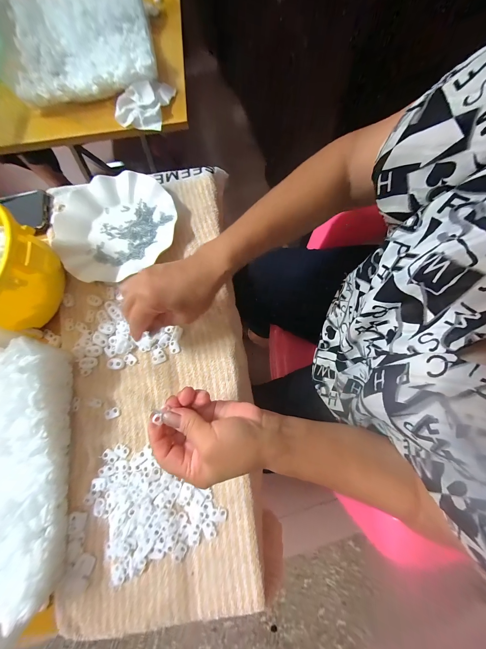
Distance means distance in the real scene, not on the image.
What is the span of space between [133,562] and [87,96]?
743 millimetres

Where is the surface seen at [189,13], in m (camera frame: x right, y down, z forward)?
(-0.123, -0.718, 0.524)

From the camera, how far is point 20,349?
0.24 meters

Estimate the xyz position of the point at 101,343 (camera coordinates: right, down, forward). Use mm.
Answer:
(-197, 27, 317)

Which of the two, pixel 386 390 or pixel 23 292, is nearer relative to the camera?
pixel 386 390

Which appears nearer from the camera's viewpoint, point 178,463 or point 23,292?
point 178,463

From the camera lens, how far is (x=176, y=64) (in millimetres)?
460

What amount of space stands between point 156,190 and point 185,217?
0.06m

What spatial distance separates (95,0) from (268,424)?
2.639 ft

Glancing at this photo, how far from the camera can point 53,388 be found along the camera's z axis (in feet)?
0.87

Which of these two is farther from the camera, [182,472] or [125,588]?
[125,588]

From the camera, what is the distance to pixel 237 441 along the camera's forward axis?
0.20 m

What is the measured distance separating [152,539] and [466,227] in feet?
1.38

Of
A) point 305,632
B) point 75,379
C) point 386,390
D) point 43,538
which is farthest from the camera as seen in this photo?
point 305,632

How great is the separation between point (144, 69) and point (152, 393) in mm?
574

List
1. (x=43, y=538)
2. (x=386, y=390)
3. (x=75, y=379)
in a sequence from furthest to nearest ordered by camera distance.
(x=75, y=379) > (x=43, y=538) > (x=386, y=390)

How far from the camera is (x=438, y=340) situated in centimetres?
17.2

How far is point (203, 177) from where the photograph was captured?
386mm

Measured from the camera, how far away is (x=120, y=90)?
42.9 cm

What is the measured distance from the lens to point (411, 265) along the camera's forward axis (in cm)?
18.5

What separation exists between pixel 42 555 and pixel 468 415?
404 millimetres

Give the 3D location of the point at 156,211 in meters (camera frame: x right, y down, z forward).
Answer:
(-0.136, -0.179, 0.359)

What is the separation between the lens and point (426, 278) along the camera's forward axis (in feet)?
0.57
